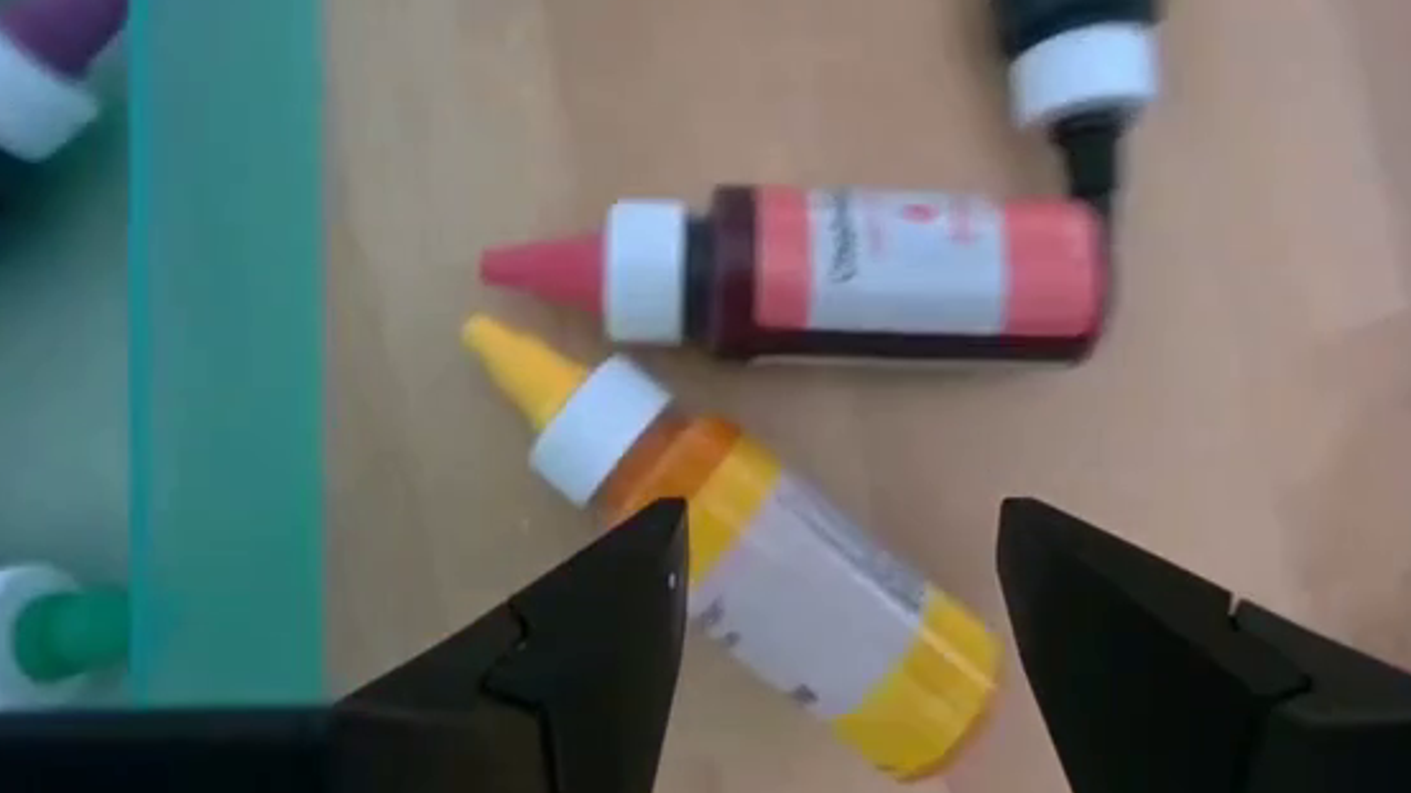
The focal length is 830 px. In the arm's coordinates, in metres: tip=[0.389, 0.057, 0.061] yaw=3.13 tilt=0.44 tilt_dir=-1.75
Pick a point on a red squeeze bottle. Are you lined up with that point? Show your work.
Red squeeze bottle: pixel (861, 271)
Where the gripper would land: (819, 510)
Gap right in the image ≈ 0.008 m
Gap up in the image ≈ 0.043 m
Image right, in the arm's axes = (cos(yaw), sin(yaw)) = (cos(3.13), sin(3.13)) = (-1.000, 0.012)
Image up, in the arm's axes = (-sin(yaw), cos(yaw)) = (-0.012, -1.000)
Move = gap right · image right + gap up · image up = 0.008 · (-1.000, 0.012) + 0.043 · (-0.012, -1.000) = (-0.009, -0.043) m
Goal = tip + move = (0.389, 0.057) + (-0.009, -0.043) = (0.380, 0.014) m
Length of the move = √((-0.009)² + (-0.043)²) = 0.044 m
Lined up (within 0.02 m)? 0.044 ≥ 0.02, so no
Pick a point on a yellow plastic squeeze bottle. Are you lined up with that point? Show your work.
Yellow plastic squeeze bottle: pixel (746, 574)
Where the gripper would land: (819, 510)
Gap right in the image ≈ -0.013 m
Gap up in the image ≈ -0.011 m
Image right, in the arm's axes = (cos(yaw), sin(yaw)) = (cos(3.13), sin(3.13)) = (-1.000, 0.012)
Image up, in the arm's axes = (-sin(yaw), cos(yaw)) = (-0.012, -1.000)
Move = gap right · image right + gap up · image up = -0.013 · (-1.000, 0.012) + (-0.011) · (-0.012, -1.000) = (0.013, 0.011) m
Goal = tip + move = (0.389, 0.057) + (0.013, 0.011) = (0.402, 0.068) m
Length of the move = √(0.013² + 0.011²) = 0.017 m
Lined up (within 0.02 m)? 0.017 < 0.02, so yes
